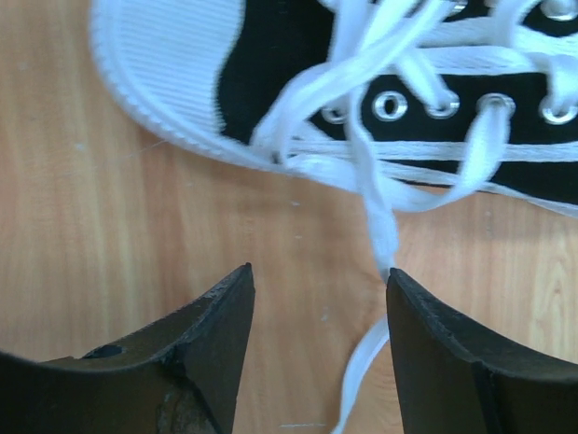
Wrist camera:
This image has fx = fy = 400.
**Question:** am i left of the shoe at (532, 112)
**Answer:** yes

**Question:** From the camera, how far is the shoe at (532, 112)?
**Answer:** 10.5 cm

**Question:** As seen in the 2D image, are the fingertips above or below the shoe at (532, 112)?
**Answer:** below

